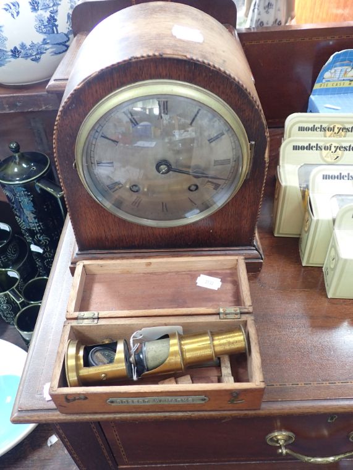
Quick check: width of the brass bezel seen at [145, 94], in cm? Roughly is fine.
16 centimetres.
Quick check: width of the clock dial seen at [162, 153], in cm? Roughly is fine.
18 centimetres.
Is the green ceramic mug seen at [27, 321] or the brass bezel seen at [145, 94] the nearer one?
The brass bezel.
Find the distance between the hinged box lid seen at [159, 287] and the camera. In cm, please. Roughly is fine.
72 centimetres.
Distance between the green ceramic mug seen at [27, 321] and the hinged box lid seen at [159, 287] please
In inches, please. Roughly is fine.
14 inches.
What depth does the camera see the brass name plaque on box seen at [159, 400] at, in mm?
622 millimetres.
